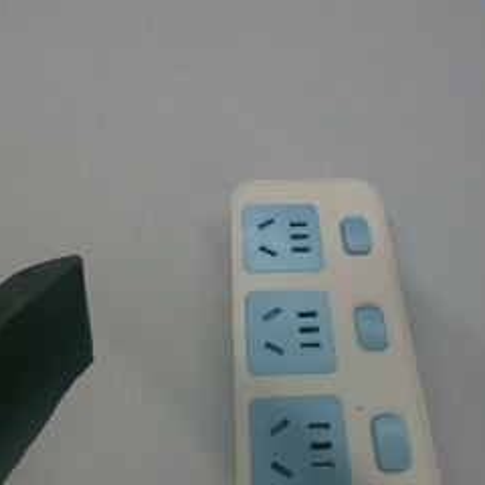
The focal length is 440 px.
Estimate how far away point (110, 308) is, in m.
0.21
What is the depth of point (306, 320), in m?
0.18
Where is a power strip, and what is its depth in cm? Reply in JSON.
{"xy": [332, 427], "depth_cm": 15.9}
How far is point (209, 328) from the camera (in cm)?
20.4
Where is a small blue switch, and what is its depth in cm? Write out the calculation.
Position in the image: (389, 427)
Endpoints: (374, 445), (408, 440)
Apparent span = √((408 - 374)² + (445 - 440)²) = 34 px
True span ≈ 1.3 cm
Distance from the camera = focal length × true span / apparent span = 440 × 1.3 / 34 = 16.8 cm
